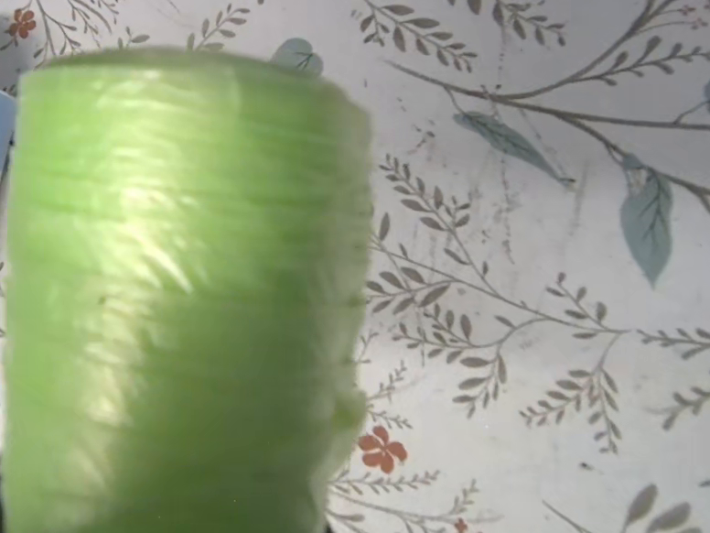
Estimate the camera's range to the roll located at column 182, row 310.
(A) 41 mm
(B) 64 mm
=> (B)
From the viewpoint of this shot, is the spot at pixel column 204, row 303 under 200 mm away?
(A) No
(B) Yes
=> (B)
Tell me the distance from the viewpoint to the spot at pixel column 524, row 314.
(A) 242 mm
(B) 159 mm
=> (A)
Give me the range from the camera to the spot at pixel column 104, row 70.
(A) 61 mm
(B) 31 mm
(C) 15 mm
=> (A)
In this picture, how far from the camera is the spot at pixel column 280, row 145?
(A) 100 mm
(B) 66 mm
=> (B)
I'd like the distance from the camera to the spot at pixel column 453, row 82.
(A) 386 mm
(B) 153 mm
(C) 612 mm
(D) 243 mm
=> (D)
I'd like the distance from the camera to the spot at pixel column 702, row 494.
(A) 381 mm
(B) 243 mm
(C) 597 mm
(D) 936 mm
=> (B)
